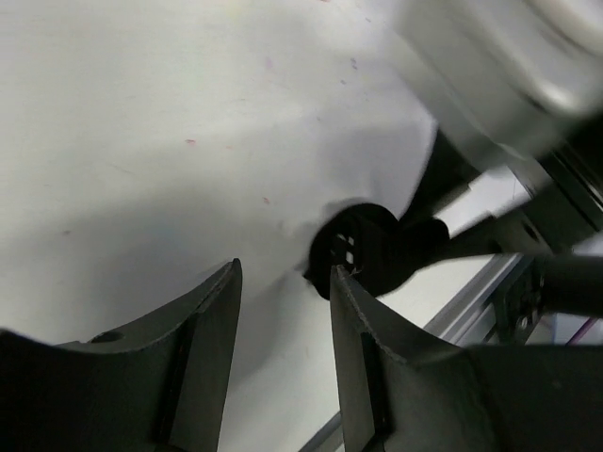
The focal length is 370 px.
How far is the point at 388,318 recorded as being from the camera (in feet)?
0.294

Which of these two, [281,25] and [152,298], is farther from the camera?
[281,25]

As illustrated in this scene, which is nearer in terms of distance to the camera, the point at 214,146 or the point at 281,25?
the point at 214,146

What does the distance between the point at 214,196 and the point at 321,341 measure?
9.6cm

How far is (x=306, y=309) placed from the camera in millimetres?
189

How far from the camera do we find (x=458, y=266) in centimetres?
29.8

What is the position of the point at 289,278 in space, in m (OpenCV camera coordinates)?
(-0.005, 0.024, 0.181)

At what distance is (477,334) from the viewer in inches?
12.43

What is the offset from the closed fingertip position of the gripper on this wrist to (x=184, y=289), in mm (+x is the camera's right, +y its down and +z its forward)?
(-40, 7, -4)

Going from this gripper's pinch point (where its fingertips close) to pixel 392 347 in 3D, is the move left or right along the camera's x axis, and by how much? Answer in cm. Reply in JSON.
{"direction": "right", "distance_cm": 2.3}

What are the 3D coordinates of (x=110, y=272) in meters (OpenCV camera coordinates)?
(-0.066, 0.015, 0.128)

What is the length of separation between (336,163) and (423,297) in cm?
12.3

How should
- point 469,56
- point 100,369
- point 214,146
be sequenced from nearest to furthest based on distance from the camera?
1. point 100,369
2. point 469,56
3. point 214,146

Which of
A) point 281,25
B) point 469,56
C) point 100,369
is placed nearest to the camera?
point 100,369

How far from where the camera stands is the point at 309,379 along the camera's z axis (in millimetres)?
189

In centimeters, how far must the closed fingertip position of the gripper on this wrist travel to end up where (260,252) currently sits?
2.5

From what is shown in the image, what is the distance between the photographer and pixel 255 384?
0.168 metres

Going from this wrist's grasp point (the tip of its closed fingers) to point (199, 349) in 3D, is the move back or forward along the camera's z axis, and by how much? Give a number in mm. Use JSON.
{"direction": "back", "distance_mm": 60}

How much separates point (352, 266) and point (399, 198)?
0.085 meters

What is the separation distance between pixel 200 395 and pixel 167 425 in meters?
0.022

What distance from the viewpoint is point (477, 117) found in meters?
0.073

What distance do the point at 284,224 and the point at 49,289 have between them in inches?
3.86

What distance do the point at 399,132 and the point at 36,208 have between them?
0.674 ft

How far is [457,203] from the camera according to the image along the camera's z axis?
295 mm

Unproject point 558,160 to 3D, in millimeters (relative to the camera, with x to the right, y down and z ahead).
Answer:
(78, -21, 110)

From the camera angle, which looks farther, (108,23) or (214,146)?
(214,146)

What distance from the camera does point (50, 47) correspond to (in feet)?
0.381
